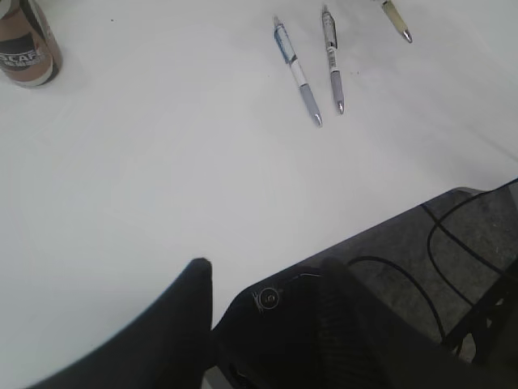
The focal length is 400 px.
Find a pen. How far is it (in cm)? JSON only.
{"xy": [279, 34], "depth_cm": 48.6}
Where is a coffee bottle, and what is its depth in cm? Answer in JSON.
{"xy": [31, 60], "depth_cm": 36.2}
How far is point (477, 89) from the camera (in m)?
0.55
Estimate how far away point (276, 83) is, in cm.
47.7
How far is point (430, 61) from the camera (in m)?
0.54
